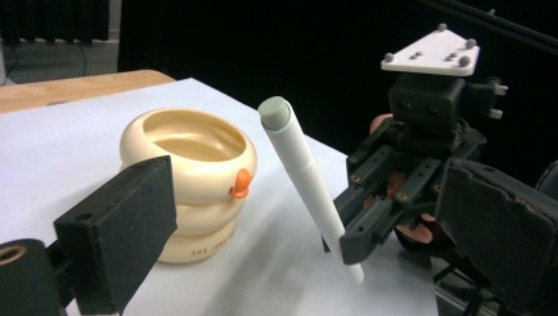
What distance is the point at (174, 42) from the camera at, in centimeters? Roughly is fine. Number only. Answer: 138
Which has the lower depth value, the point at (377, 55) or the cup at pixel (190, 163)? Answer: cup at pixel (190, 163)
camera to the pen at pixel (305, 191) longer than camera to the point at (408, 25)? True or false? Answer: false
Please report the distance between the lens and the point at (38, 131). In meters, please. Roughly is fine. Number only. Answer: 0.31
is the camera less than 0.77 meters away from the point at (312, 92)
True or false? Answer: false
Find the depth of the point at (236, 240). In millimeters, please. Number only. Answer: 277
